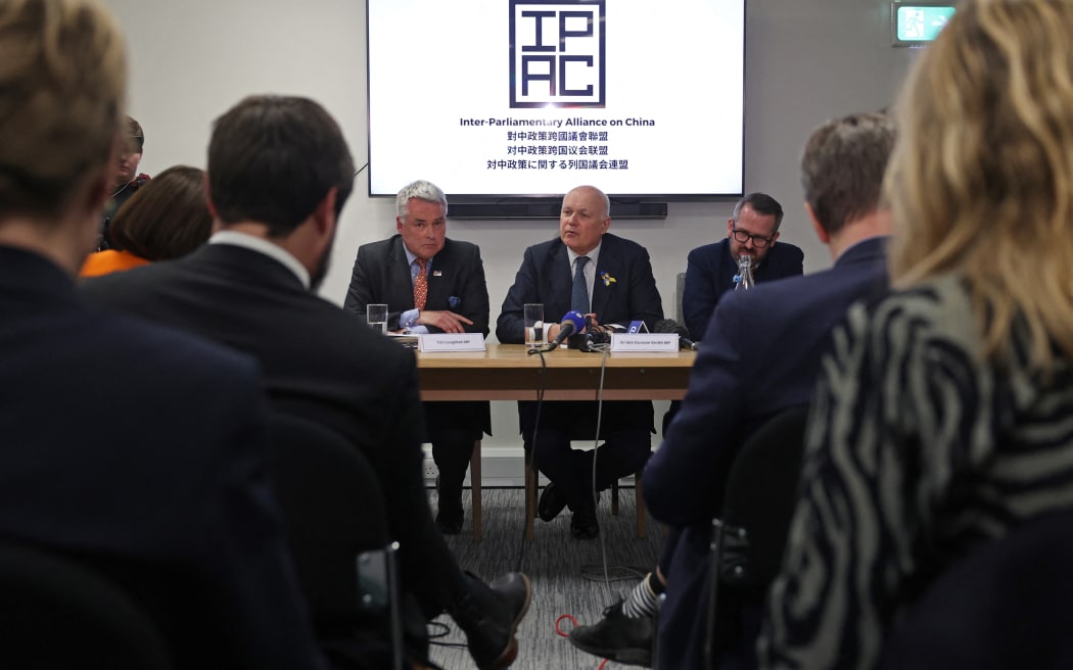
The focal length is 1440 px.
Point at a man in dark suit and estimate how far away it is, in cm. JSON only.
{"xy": [755, 384], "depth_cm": 296.6}
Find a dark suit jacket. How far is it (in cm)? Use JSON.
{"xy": [305, 373], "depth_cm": 265.5}
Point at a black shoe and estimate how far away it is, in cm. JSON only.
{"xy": [618, 638], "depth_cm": 385.5}
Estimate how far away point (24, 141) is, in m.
2.055
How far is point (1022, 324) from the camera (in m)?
2.054
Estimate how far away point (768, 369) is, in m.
2.955
